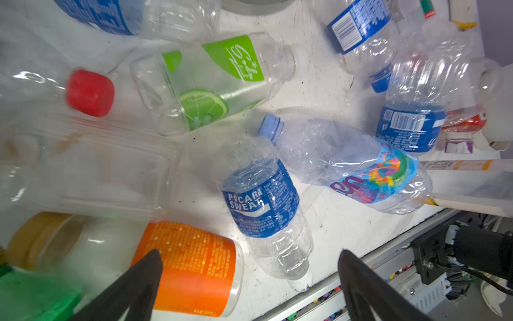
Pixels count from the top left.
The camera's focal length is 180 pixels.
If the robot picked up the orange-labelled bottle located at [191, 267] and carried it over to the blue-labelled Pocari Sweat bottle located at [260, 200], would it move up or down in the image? Up.
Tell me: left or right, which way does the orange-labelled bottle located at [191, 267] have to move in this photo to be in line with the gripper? Right.
